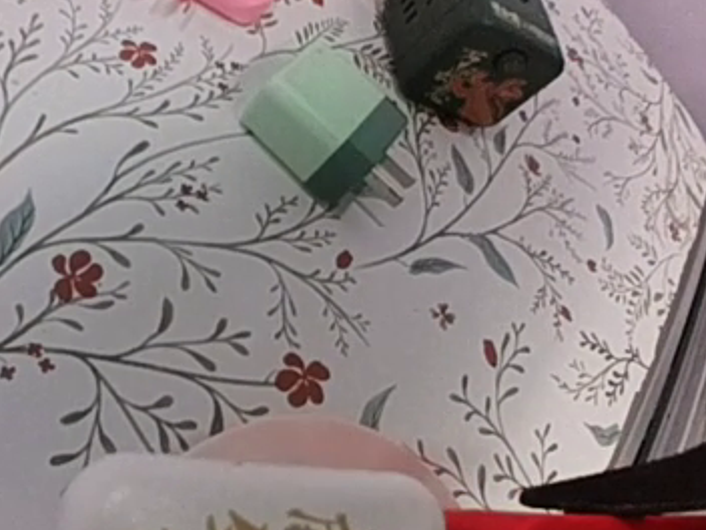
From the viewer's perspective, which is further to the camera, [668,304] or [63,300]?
[668,304]

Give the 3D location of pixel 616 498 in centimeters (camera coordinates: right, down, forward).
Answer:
(4.6, 3.8, 10.6)

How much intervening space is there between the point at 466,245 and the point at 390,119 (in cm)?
6.6

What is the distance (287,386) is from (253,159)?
78 mm

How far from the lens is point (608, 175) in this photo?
0.38 m

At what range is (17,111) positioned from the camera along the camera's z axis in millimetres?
183

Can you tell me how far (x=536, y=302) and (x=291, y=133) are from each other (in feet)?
0.43

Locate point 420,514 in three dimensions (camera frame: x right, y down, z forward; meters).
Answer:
(0.011, 0.036, 0.096)

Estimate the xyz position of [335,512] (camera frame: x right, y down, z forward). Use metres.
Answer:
(-0.002, 0.034, 0.089)

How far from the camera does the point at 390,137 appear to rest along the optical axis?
0.23m

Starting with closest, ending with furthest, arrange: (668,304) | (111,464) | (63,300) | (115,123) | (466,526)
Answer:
(111,464) < (466,526) < (63,300) < (115,123) < (668,304)

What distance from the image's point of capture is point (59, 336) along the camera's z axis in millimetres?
164

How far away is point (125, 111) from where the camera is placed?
8.11 inches

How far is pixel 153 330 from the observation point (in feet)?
0.59

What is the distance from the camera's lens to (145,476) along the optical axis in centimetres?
8.0

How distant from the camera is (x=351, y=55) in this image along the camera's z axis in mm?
285

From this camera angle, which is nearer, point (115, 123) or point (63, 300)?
point (63, 300)

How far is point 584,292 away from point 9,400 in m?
0.26

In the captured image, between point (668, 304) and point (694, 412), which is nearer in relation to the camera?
point (694, 412)

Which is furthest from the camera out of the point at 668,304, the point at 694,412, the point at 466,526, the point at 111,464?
the point at 668,304

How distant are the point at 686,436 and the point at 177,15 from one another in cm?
31.6

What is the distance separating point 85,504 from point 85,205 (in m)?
0.12

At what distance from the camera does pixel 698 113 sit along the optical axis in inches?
23.24
